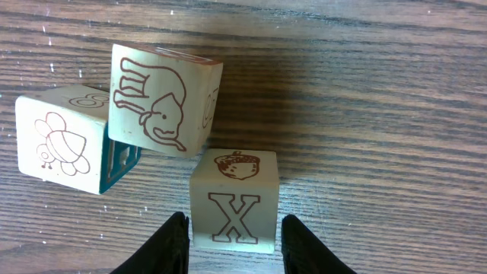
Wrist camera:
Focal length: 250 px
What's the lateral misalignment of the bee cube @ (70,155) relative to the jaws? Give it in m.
0.06 m to the left

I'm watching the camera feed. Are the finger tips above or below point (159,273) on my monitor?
above

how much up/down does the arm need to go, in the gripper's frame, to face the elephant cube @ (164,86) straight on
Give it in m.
0.05 m up

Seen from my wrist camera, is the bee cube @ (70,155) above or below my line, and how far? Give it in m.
0.03 m up

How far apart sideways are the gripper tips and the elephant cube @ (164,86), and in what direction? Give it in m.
0.02 m to the left

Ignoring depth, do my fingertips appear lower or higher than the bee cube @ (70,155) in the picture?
lower

